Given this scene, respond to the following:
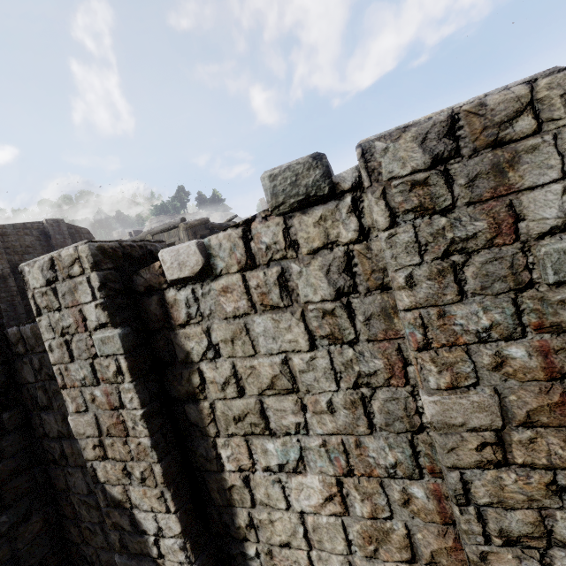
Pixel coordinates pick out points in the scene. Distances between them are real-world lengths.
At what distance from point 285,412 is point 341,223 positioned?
6.92ft

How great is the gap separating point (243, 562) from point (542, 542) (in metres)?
3.31

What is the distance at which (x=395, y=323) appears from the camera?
8.59ft

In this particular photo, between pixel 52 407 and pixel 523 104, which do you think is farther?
pixel 52 407

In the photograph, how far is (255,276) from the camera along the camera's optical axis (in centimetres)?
300

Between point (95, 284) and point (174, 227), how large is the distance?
12.3 meters

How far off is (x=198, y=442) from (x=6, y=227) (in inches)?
1025

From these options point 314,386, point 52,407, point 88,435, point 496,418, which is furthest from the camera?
point 52,407

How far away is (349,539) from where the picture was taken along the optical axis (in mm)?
3098

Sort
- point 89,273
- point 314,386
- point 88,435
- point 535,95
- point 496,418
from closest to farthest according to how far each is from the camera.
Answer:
point 535,95
point 496,418
point 314,386
point 89,273
point 88,435

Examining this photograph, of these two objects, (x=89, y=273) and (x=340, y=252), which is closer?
(x=340, y=252)

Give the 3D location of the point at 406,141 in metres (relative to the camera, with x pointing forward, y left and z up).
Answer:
(2.03, -0.89, 1.02)

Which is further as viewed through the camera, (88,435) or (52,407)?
(52,407)

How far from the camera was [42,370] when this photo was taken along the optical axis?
440 centimetres

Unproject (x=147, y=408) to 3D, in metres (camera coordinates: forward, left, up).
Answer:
(3.32, 1.59, -1.47)

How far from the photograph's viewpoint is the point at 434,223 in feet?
6.73

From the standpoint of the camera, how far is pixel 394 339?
264 centimetres

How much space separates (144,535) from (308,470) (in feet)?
7.68

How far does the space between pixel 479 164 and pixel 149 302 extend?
139 inches

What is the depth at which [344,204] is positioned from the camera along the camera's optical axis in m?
2.61

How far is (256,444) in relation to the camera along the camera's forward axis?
3.31 meters

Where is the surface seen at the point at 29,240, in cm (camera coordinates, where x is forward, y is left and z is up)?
(2141, 1917, 324)

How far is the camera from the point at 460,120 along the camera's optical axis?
192 cm
